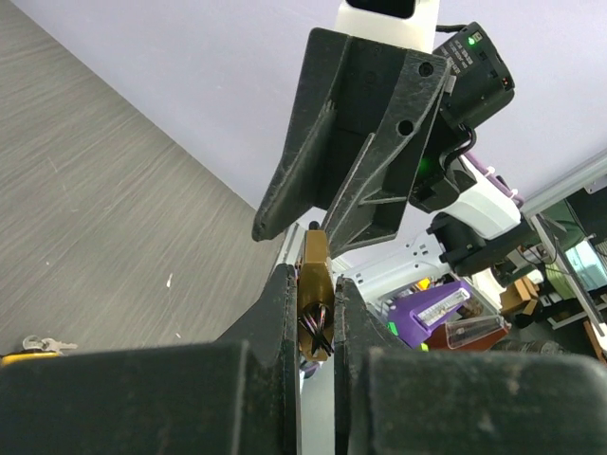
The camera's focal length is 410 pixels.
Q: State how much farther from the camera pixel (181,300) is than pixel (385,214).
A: Depth difference is 41.2 cm.
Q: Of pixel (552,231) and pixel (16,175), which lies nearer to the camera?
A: pixel (16,175)
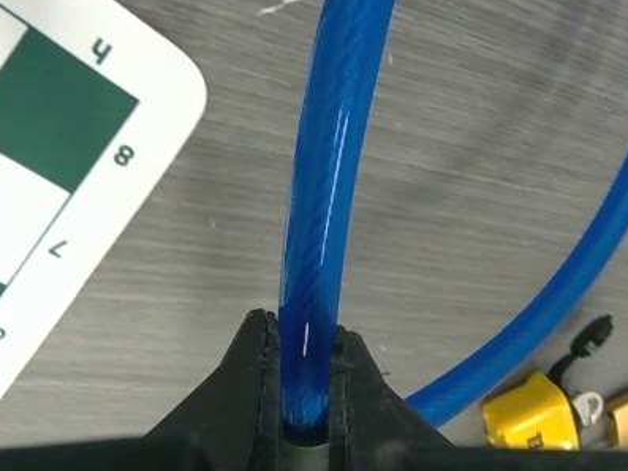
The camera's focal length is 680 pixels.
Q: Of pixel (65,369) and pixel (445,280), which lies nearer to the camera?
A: pixel (65,369)
